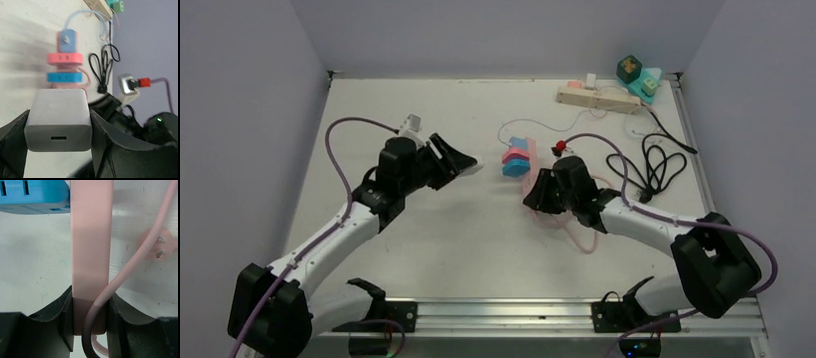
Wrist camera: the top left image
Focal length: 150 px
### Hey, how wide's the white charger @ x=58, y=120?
0.049 m

